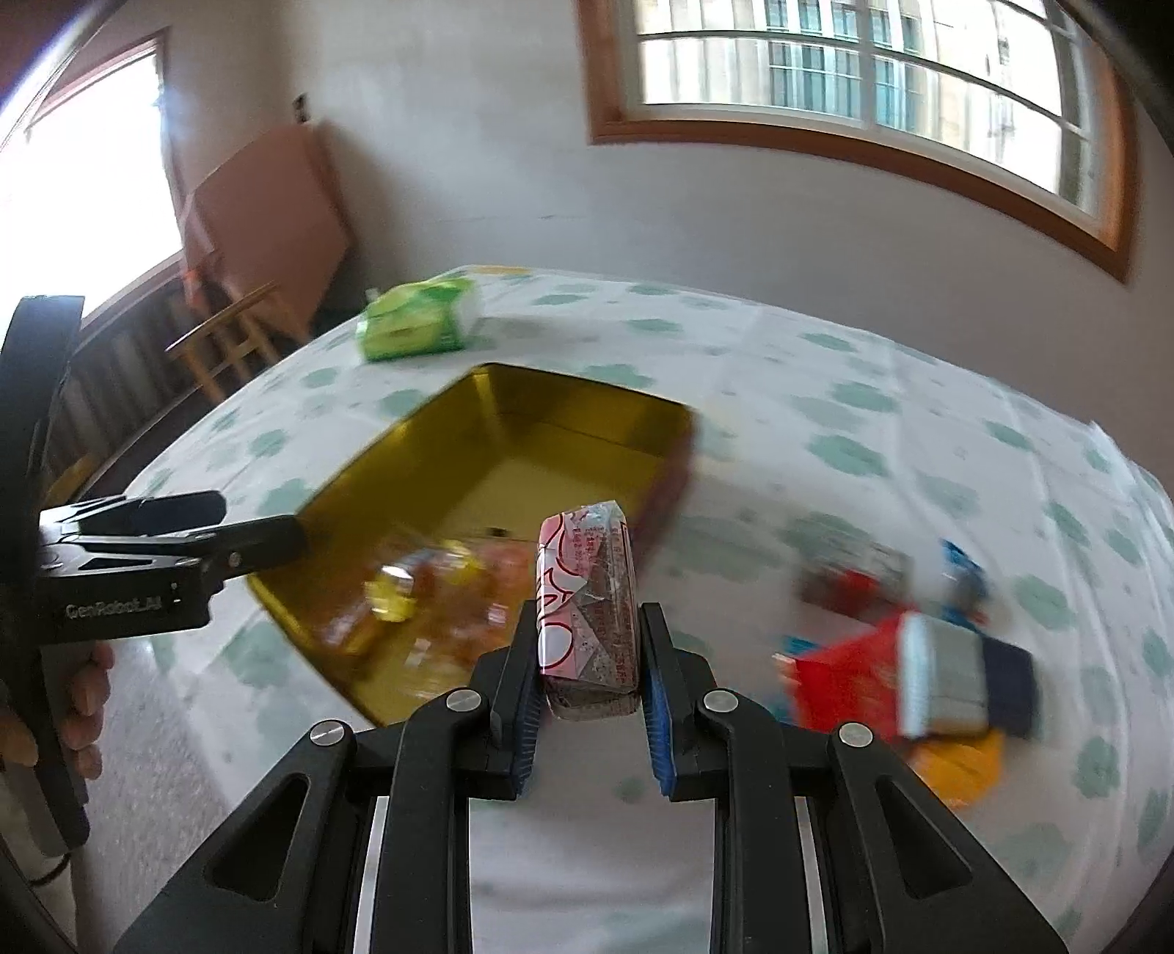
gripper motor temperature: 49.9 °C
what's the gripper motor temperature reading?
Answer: the gripper motor is at 49.9 °c.
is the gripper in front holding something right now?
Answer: yes, it is
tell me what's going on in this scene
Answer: a black gripper is holding a small pink-and-white wrapped item over a table with a white cloth patterned in green spots. there's an open gold-lined container with some wrapped things inside, a pile of colourful items to the right and a green pack further back. a second gripper with a hand on it is at the left, and there are windows in the walls behind.
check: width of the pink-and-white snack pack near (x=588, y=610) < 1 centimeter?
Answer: No
